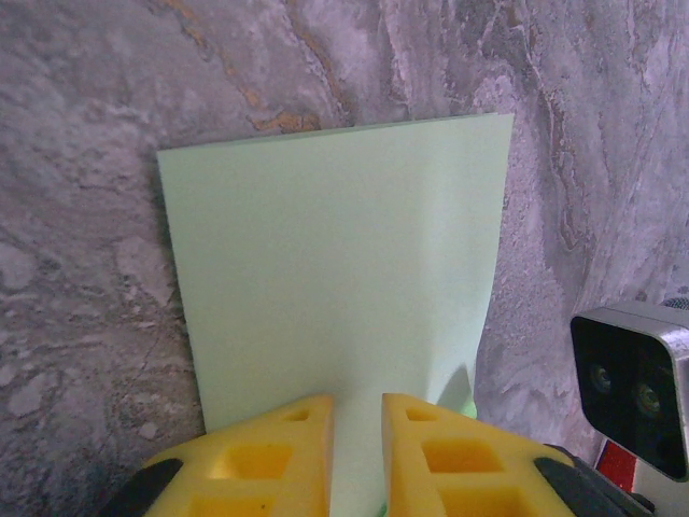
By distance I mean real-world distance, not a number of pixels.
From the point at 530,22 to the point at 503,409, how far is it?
15.0 cm

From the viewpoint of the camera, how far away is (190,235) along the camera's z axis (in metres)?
0.063

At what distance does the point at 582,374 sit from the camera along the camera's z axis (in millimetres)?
145

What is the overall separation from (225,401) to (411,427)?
0.033 meters

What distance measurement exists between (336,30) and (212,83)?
0.087 feet

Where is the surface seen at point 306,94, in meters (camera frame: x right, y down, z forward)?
(-0.007, -0.028, 0.072)

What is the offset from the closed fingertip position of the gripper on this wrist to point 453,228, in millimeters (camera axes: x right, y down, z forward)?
(27, -43, 24)

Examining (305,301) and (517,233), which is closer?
(305,301)

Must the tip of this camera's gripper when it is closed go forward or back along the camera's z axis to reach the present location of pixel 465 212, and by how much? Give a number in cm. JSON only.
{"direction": "forward", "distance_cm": 2.6}

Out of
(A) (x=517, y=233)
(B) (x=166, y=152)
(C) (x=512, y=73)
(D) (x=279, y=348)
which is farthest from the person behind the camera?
(A) (x=517, y=233)

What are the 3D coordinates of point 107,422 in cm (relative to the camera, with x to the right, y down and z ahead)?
(-3.5, 2.4, 6.1)

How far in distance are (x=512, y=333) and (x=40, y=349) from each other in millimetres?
159

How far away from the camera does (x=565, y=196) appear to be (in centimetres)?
17.8

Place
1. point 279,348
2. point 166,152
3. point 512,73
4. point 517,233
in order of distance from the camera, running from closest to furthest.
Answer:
1. point 166,152
2. point 279,348
3. point 512,73
4. point 517,233

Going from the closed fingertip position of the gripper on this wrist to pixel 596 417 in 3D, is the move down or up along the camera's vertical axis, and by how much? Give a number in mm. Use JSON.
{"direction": "down", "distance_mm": 19}

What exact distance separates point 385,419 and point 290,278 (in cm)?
3.3

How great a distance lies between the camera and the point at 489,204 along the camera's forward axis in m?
0.128

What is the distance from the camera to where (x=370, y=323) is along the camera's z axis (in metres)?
0.099

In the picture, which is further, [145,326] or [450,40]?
[450,40]

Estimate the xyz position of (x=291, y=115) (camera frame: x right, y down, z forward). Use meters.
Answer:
(-0.010, -0.024, 0.071)

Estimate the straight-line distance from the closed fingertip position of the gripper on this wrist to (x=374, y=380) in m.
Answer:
0.015

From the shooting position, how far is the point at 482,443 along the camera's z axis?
68 millimetres

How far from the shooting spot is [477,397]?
0.524ft

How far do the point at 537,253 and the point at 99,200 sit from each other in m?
0.158

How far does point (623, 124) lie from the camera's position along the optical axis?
217 millimetres

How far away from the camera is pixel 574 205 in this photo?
189 mm

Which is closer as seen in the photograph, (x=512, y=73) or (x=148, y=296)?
(x=148, y=296)
